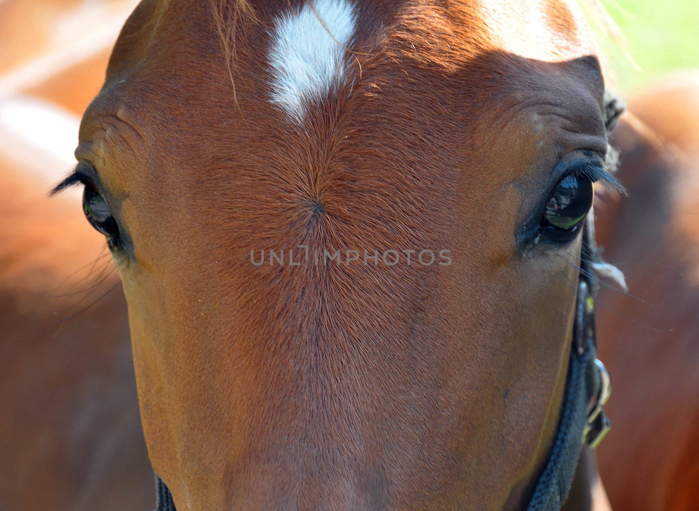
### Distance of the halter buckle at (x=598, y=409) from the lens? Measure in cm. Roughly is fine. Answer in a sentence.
I'd say 51 cm.

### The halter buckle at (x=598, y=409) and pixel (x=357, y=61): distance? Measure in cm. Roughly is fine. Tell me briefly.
Approximately 23 cm.

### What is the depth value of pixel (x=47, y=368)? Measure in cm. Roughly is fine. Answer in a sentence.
The depth is 65 cm.

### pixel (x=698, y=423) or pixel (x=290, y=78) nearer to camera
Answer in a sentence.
Pixel (x=290, y=78) is closest.

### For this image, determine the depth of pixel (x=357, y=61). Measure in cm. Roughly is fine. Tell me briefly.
Roughly 37 cm from the viewpoint.

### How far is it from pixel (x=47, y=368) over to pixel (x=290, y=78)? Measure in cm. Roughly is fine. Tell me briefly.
~35 cm

